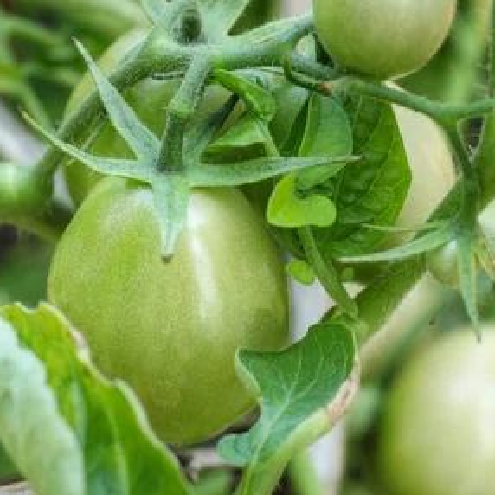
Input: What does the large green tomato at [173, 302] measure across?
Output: about 40 millimetres
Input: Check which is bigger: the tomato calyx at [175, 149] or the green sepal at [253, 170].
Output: the tomato calyx
